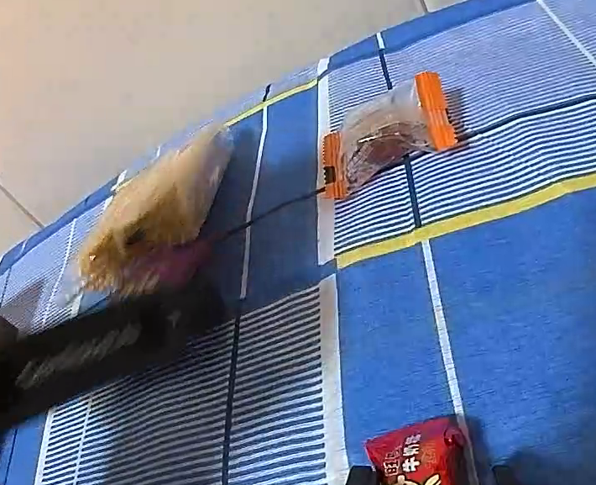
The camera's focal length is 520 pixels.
Compute the depth of the point at (97, 172) in camera coordinates. Reply in plain English. It's about 433 mm away.
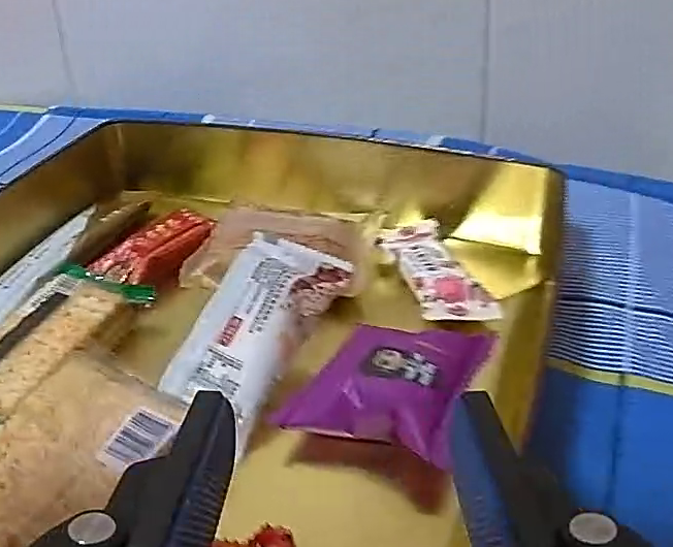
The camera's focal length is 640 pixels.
Compute the depth of the point at (467, 18) in camera coordinates. Reply in plain English. It's about 400 mm away.
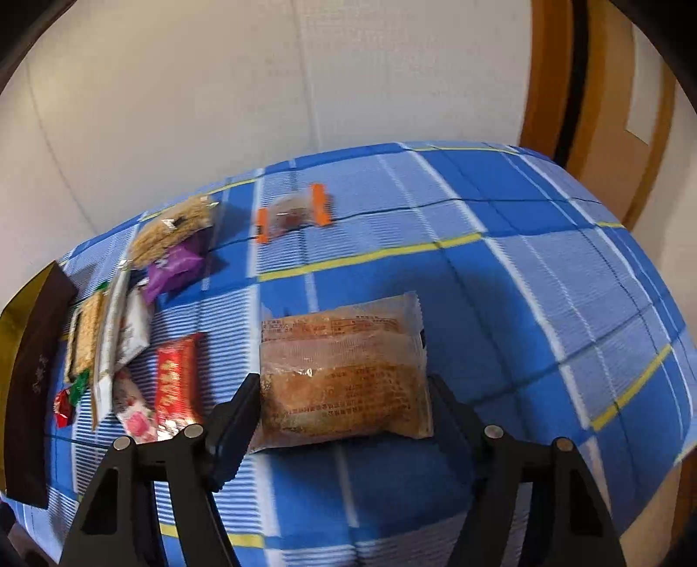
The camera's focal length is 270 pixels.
Compute the depth of the point at (326, 205) in camera coordinates. Reply in plain English. It's about 197 mm away.
